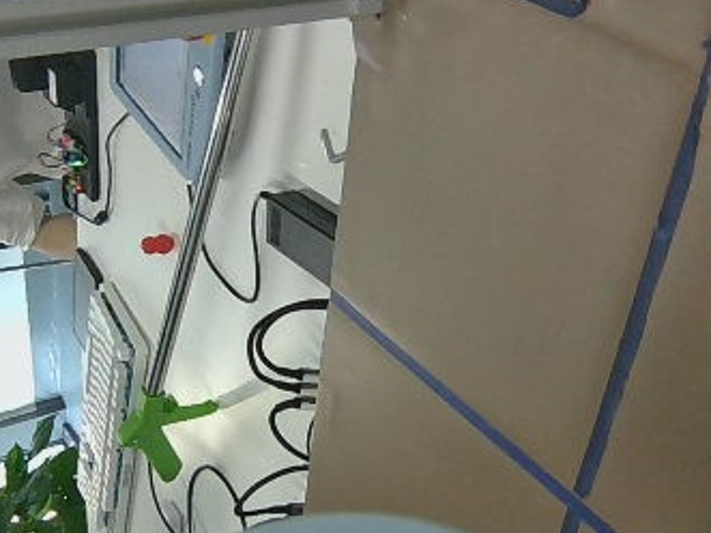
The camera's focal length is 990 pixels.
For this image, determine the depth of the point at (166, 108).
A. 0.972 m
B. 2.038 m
A
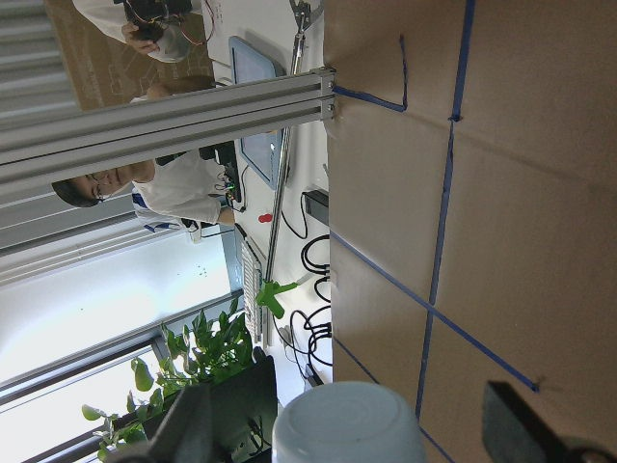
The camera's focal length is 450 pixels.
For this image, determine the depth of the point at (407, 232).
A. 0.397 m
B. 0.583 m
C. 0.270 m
B
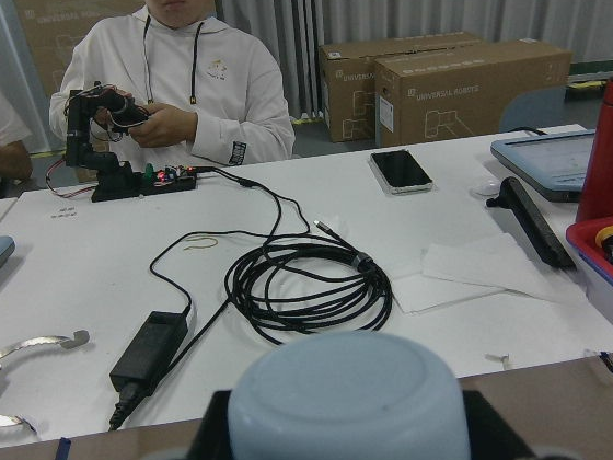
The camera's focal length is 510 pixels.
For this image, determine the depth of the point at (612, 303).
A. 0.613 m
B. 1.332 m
A
